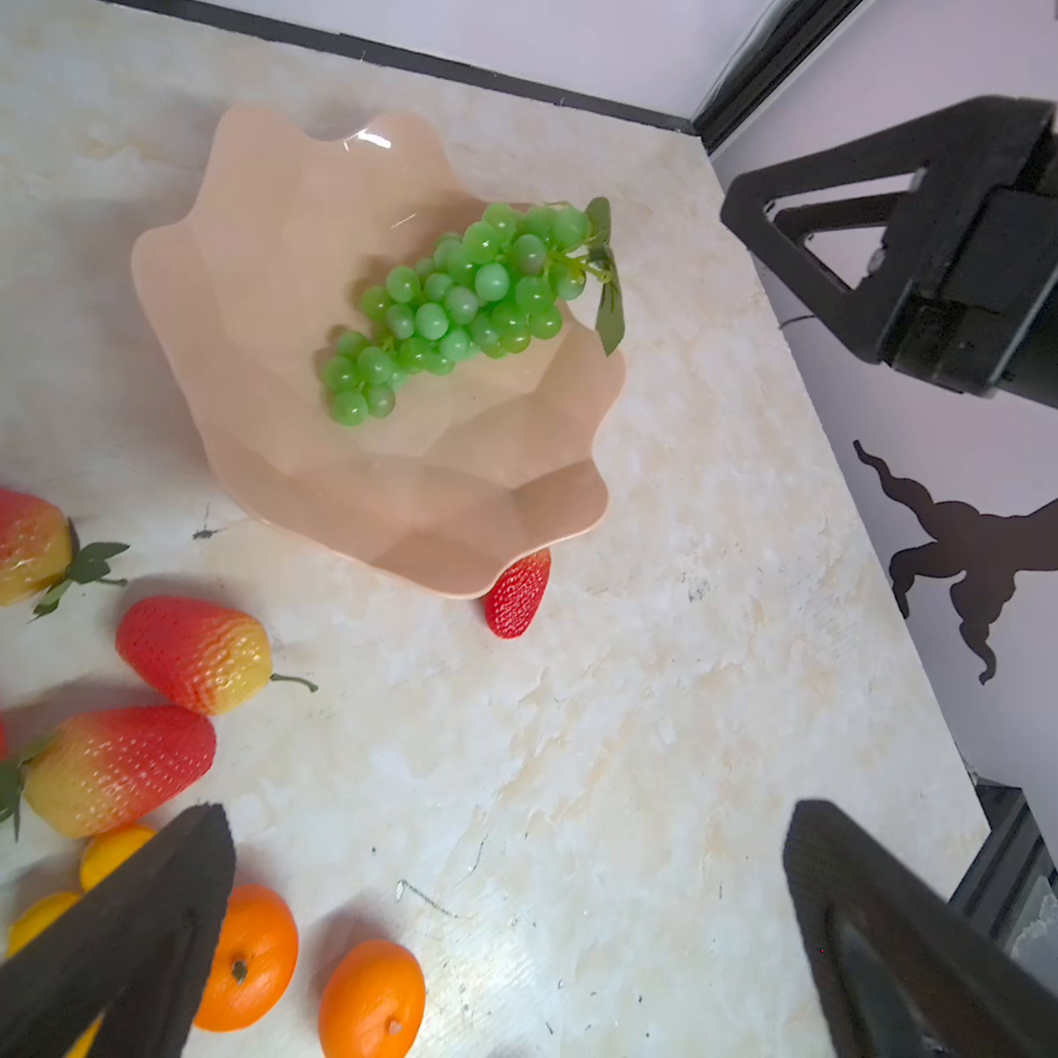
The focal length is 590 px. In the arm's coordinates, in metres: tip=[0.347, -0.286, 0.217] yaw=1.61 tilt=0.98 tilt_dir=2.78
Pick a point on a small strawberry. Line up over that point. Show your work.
Small strawberry: at (197, 648)
Where the gripper would land: (265, 800)
Offset right in the picture ~ -0.038 m
Offset up in the picture ~ 0.053 m
Picture right, in the arm's axes = (cos(yaw), sin(yaw)) = (cos(1.61), sin(1.61)) = (-0.039, 0.999)
Picture up, in the arm's axes = (-sin(yaw), cos(yaw)) = (-0.999, -0.039)
Move = offset right * picture right + offset up * picture up = -0.038 * (-0.039, 0.999) + 0.053 * (-0.999, -0.039) = (-0.051, -0.040) m
Target = tip + move = (0.347, -0.286) + (-0.051, -0.040) = (0.296, -0.326) m
Length of the move = sqrt((-0.051)**2 + (-0.040)**2) = 0.065 m
Lined up to begin with (within 0.02 m)? 0.065 >= 0.02, so no
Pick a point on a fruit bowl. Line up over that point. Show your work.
Fruit bowl: at (433, 494)
Where the gripper would land: (265, 800)
Offset right in the picture ~ 0.066 m
Offset up in the picture ~ 0.144 m
Picture right, in the arm's axes = (cos(yaw), sin(yaw)) = (cos(1.61), sin(1.61)) = (-0.039, 0.999)
Picture up, in the arm's axes = (-sin(yaw), cos(yaw)) = (-0.999, -0.039)
Move = offset right * picture right + offset up * picture up = 0.066 * (-0.039, 0.999) + 0.144 * (-0.999, -0.039) = (-0.146, 0.060) m
Target = tip + move = (0.347, -0.286) + (-0.146, 0.060) = (0.201, -0.226) m
Length of the move = sqrt((-0.146)**2 + 0.060**2) = 0.158 m
Lined up to begin with (within 0.02 m)? 0.158 >= 0.02, so no
